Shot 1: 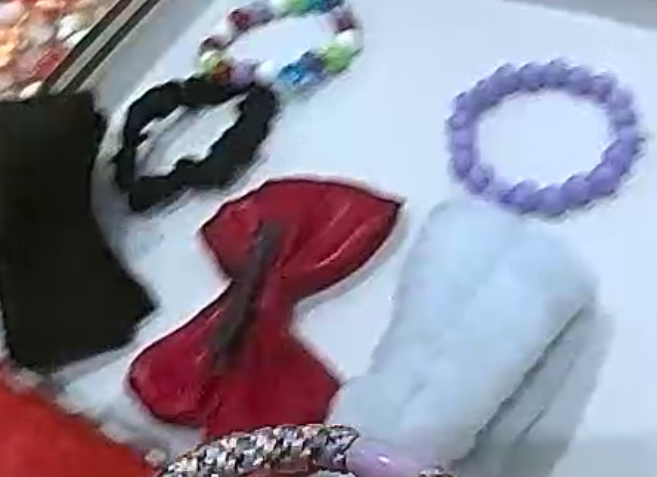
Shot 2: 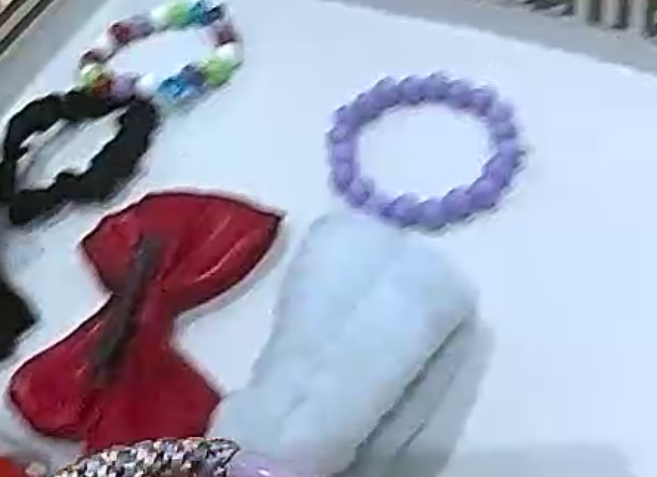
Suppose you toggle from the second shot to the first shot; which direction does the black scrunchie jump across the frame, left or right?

right

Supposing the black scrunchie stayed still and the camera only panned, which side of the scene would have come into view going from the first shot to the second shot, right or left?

right

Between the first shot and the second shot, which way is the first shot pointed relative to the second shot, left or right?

left

